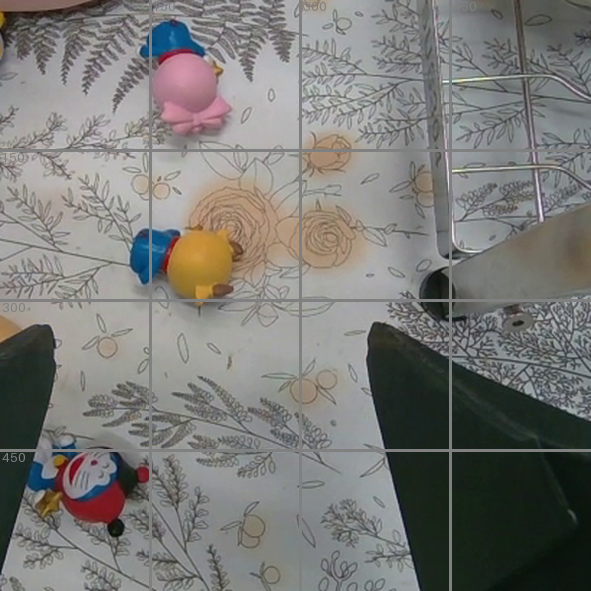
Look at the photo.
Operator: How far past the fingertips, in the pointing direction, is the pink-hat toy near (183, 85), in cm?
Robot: 13.6
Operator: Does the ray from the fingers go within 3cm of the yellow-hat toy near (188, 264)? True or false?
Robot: False.
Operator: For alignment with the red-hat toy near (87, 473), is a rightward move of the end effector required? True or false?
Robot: False.
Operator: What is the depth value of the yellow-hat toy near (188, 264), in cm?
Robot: 23.0
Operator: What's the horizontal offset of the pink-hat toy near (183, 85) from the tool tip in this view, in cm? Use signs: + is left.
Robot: 1.3
